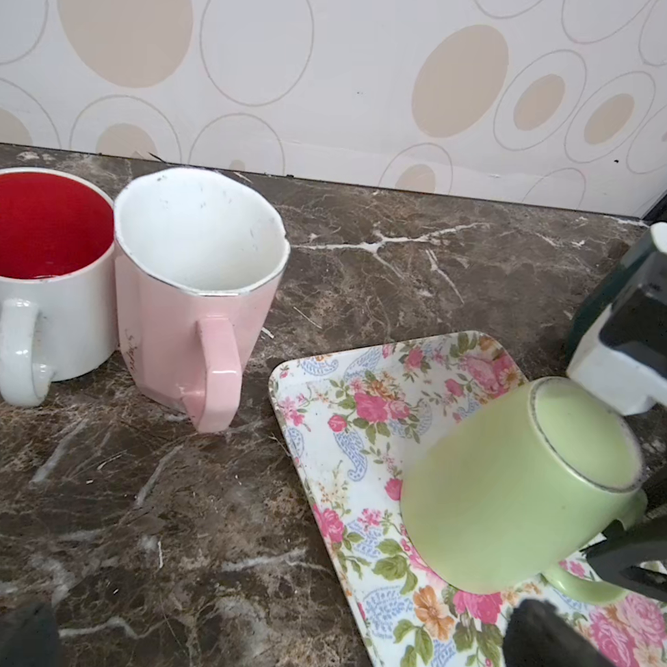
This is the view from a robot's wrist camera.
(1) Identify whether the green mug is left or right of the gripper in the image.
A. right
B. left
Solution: A
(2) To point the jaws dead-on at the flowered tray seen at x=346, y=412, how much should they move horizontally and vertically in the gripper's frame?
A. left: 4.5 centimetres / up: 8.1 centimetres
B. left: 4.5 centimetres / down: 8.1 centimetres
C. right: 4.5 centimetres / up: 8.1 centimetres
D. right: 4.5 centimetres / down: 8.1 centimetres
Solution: D
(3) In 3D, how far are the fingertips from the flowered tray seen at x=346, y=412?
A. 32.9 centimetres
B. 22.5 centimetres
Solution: B
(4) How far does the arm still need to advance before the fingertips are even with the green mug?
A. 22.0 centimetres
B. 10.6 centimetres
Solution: B
